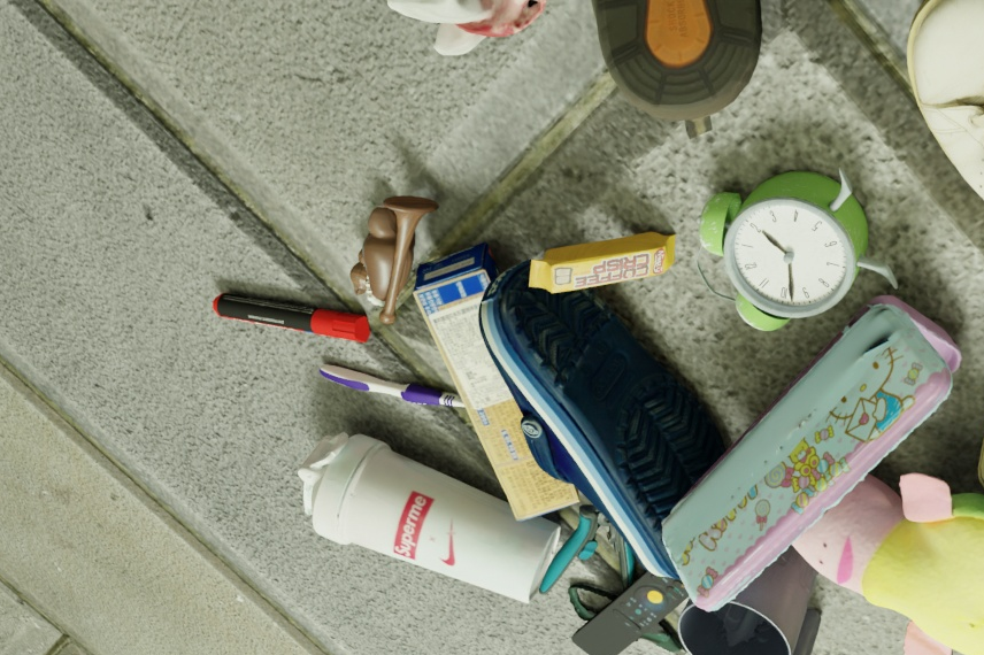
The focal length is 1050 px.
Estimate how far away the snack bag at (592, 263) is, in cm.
67.9
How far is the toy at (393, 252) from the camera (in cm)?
76.6
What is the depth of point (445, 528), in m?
0.848
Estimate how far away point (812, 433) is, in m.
0.598
